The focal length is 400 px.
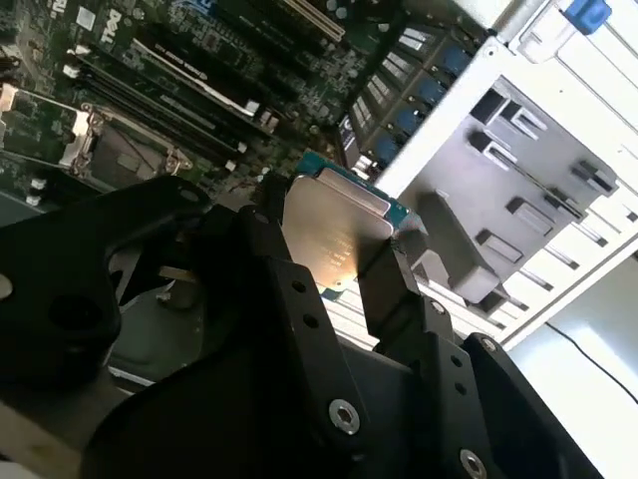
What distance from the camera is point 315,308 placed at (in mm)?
82

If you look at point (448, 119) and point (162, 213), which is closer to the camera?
point (162, 213)

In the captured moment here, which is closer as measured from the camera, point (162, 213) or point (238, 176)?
point (162, 213)

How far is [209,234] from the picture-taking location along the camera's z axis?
0.353 ft

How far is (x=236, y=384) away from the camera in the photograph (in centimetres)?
6.9

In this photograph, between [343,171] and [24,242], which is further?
[343,171]

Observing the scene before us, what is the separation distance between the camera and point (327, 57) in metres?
0.324

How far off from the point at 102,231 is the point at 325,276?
0.288 ft

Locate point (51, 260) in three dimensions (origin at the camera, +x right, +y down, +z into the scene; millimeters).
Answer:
(-46, 4, 68)

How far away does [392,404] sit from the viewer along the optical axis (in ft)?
0.256

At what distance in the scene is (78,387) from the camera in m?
0.060

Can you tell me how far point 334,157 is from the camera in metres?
0.308

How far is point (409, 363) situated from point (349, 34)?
0.291 meters

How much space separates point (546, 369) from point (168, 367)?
536mm

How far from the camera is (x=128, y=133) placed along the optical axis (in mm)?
353

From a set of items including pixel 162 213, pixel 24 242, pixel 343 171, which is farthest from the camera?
pixel 343 171

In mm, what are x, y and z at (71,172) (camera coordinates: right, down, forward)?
(-233, -63, 369)

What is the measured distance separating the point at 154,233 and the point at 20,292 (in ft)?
0.118

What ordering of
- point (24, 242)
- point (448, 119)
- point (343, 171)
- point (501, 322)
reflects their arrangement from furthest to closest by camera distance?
point (501, 322)
point (448, 119)
point (343, 171)
point (24, 242)

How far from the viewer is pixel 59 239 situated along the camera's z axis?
7.3 centimetres

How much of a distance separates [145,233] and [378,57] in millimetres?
289

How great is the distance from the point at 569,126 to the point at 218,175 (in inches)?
13.70

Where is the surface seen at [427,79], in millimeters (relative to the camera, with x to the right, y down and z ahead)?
(63, -93, 228)
